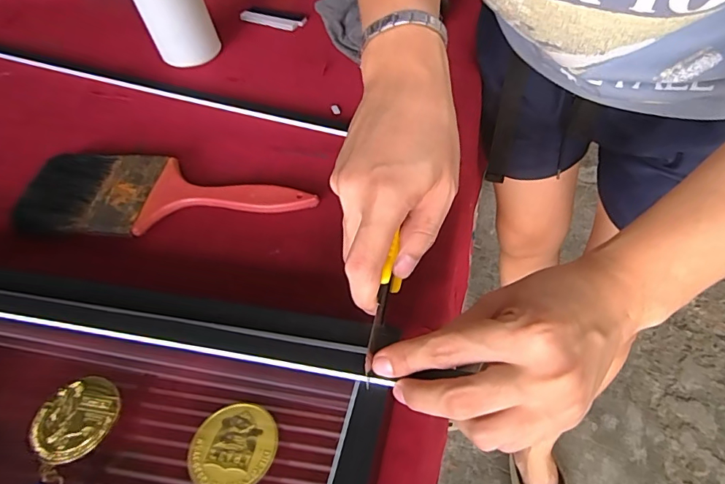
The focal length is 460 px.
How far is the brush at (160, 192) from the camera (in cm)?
40.0
